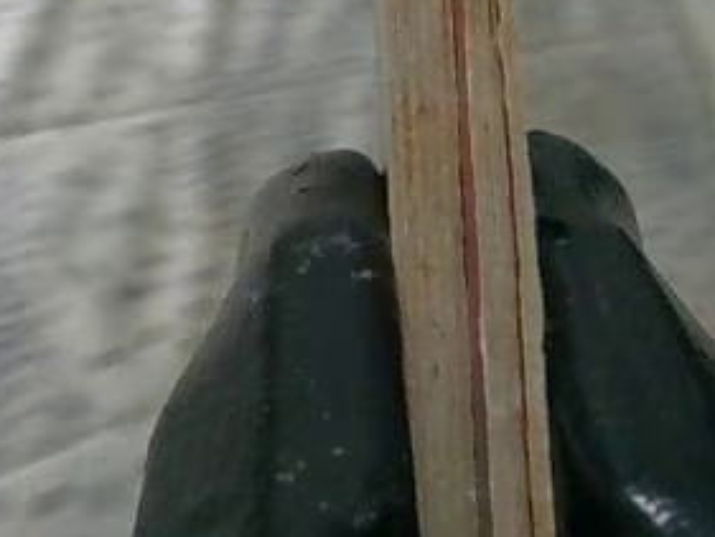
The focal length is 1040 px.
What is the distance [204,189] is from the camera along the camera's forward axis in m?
0.357

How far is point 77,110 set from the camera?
1.149 feet

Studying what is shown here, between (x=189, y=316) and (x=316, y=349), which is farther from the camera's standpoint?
(x=189, y=316)

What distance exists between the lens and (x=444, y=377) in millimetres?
63

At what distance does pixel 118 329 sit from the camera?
30.9cm

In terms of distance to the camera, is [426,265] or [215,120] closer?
[426,265]

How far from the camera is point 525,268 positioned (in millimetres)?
62

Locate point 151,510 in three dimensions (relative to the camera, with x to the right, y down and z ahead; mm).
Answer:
(-12, 14, 64)

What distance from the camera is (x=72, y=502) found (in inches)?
10.74

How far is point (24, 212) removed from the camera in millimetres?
316

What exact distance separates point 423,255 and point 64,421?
0.237 meters

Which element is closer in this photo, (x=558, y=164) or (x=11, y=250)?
(x=558, y=164)

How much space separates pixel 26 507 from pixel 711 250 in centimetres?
34.9

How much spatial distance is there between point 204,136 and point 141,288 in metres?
0.076

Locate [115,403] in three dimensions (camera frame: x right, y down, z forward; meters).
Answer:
(-0.067, 0.037, 0.295)

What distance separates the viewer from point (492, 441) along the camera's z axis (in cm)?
6.1

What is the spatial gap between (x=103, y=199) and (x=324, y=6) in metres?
0.172
